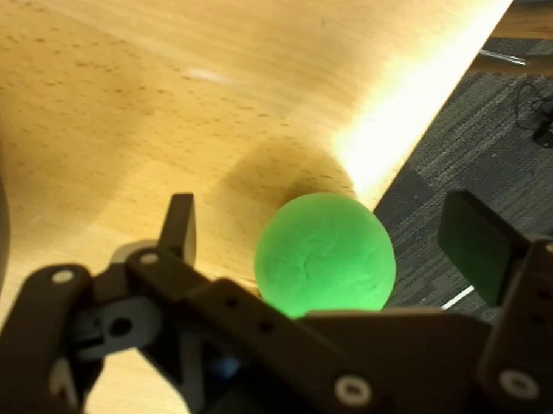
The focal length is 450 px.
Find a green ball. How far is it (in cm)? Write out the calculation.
Position in the image: (325, 267)
Opposite edges: (255, 260), (392, 247)
Apparent size = √((392 - 255)² + (260 - 247)²) = 138 px
Actual size ≈ 6.0 cm
Depth = focal length · actual size / apparent size = 450 · 6.0 / 138 = 19.6 cm
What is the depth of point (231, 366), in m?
0.08
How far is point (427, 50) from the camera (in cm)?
19.7
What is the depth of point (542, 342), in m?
0.08
